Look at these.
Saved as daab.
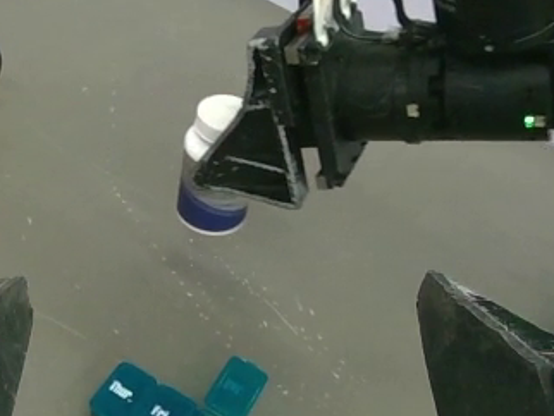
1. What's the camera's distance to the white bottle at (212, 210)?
~44.6cm.
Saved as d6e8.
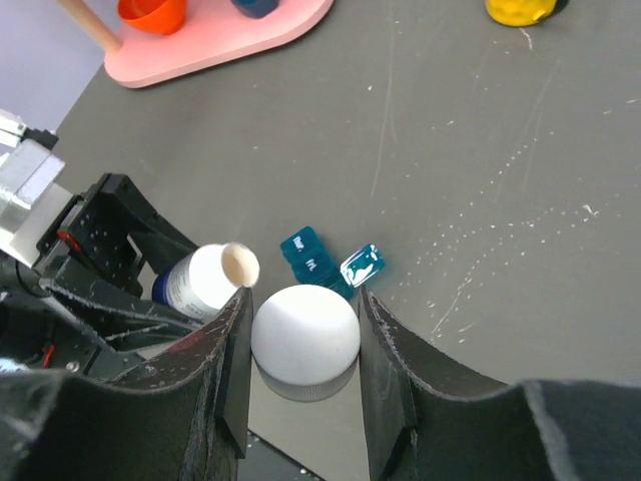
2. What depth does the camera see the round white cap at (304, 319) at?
~13.6cm.
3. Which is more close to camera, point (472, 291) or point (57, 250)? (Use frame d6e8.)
Point (57, 250).
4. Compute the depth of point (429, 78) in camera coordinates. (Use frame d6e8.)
~45.9cm.
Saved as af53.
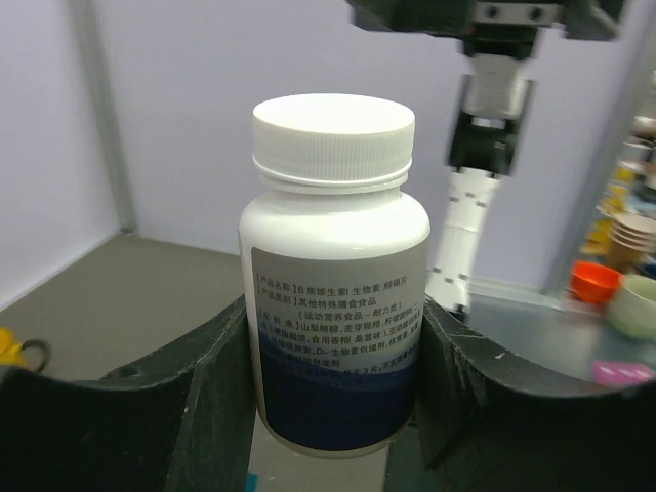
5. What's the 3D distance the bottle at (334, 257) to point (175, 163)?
~92.3cm.
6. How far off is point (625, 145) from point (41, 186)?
~108.3cm.
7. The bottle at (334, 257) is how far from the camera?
~8.5cm.
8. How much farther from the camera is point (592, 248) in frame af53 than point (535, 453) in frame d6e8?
91.2cm.
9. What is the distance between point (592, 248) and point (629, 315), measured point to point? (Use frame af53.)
~26.1cm.
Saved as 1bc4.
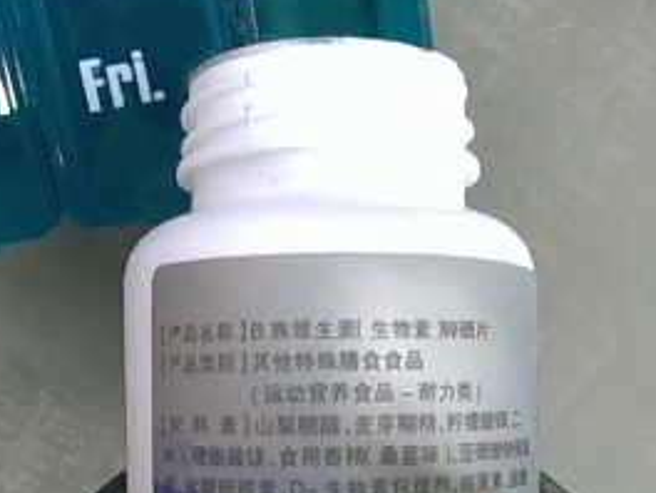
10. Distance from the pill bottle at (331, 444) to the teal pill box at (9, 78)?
~7.3cm.
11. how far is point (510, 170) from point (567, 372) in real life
~4.1cm.
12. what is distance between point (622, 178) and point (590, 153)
~0.8cm.
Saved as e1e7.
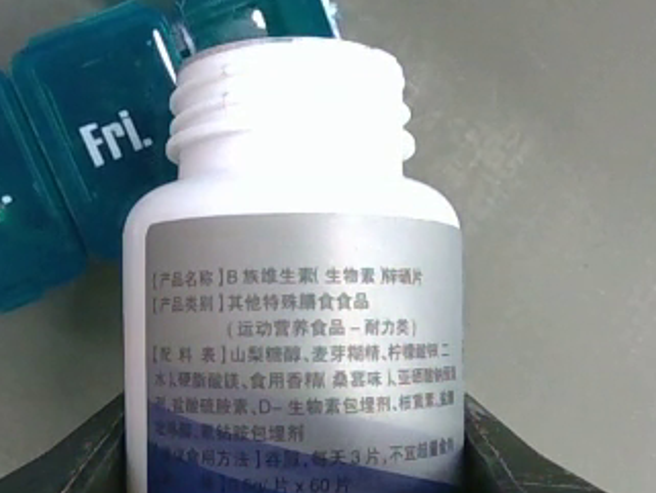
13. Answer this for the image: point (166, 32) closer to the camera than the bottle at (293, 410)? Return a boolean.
False
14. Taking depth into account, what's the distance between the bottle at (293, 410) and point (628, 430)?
~13.6cm.
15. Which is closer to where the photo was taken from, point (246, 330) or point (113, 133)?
Point (246, 330).
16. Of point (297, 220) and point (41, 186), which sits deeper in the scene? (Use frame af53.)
Point (41, 186).
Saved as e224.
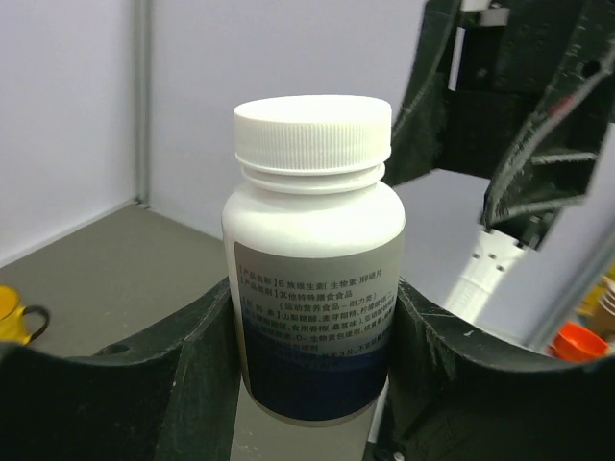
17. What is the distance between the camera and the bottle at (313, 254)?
~8.6cm.
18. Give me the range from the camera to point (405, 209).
~79.4cm.
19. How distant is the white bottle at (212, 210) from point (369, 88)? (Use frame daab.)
~14.7cm.
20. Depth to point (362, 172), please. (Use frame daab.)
~65.7cm.
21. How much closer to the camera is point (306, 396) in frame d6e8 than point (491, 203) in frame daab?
54.0cm.
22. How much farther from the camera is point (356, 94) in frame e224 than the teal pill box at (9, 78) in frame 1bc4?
58.7cm.
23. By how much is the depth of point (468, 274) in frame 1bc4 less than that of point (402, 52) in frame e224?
56.2cm.
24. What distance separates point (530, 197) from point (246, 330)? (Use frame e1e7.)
~10.9cm.
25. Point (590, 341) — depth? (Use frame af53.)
~73.0cm.
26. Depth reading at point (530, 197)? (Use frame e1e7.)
~18.8cm.
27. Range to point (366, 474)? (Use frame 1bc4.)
~9.6cm.
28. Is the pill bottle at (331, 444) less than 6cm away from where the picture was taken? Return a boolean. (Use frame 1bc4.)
False
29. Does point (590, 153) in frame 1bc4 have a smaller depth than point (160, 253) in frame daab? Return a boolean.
True
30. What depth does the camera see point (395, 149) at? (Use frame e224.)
~20.1cm.
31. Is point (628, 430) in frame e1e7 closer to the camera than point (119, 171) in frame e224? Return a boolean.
True
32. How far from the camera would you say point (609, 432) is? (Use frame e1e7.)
~20.0cm.
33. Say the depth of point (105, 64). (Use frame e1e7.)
~13.7cm.
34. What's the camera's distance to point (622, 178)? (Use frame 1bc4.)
~17.9cm.
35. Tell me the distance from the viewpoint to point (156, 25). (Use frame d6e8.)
~57.0cm.
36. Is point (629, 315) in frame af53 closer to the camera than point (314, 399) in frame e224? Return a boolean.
False
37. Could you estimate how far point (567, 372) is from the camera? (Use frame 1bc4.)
~18.5cm.
